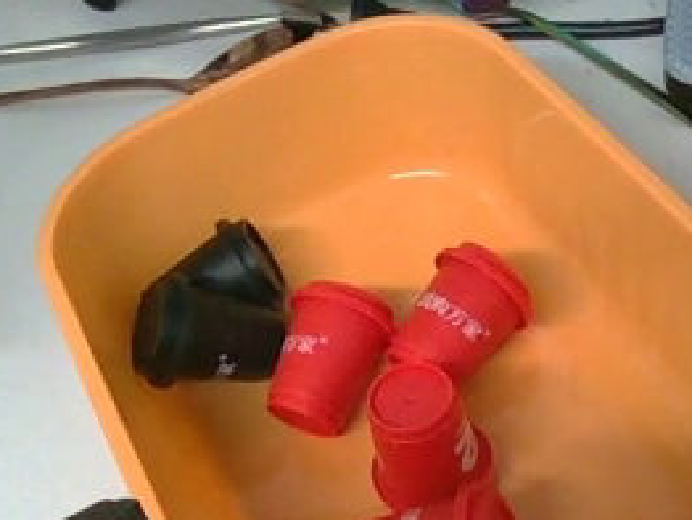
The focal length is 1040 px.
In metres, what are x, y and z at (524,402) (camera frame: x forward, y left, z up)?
(0.321, -0.056, -0.045)

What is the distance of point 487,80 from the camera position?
1.158 feet

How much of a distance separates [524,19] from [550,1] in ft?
0.063

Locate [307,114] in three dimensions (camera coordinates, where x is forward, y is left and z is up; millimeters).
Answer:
(378, 13, 50)

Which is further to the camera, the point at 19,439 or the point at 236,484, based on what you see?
the point at 19,439

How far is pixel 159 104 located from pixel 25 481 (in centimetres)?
19.0

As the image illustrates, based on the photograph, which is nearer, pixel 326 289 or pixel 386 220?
pixel 326 289

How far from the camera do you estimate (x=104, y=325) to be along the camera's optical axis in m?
0.335

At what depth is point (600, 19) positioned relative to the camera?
1.455ft

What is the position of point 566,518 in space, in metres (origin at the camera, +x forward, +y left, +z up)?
(0.292, -0.064, -0.075)

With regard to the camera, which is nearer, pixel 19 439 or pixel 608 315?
pixel 608 315

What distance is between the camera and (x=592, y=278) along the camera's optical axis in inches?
13.34

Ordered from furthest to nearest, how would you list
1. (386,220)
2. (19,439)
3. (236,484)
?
(386,220) > (19,439) > (236,484)

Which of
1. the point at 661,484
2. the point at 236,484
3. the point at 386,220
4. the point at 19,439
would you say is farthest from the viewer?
the point at 386,220

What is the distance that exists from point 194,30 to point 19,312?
16.5 centimetres

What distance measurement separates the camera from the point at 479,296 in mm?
321

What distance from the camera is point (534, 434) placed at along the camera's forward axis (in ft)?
1.027

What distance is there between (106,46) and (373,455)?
0.287 metres

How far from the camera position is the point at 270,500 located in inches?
12.54

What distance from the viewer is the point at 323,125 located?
38.2 cm

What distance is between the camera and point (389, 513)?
282mm

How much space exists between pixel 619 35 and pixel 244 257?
0.190 metres
